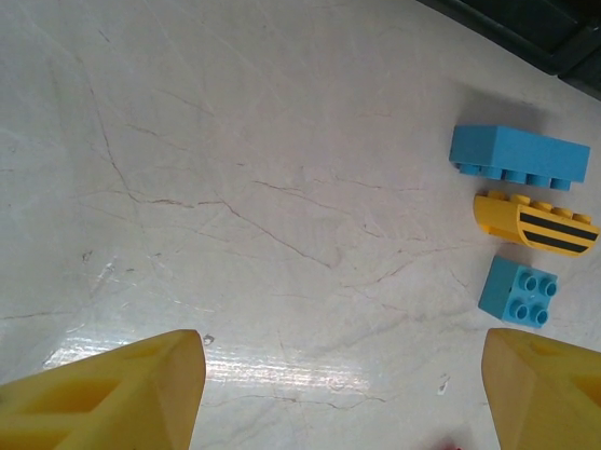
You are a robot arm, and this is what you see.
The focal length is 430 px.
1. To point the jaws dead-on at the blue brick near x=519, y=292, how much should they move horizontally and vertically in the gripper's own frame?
4 inches to the right / 3 inches down.
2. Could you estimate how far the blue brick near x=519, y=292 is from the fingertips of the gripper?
Roughly 7 inches.
